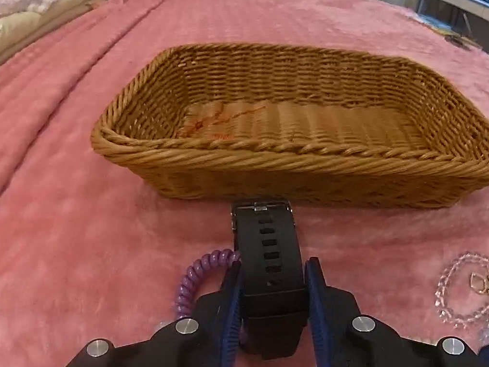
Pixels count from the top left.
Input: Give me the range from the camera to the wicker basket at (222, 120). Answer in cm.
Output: Around 25.8 cm
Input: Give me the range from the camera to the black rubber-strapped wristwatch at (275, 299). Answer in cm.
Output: Around 10.4 cm
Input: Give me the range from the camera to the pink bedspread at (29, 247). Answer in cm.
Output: Around 15.4 cm
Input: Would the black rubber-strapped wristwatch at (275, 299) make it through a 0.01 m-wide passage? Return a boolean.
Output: False
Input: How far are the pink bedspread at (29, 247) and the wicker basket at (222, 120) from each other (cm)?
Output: Around 19.4 cm
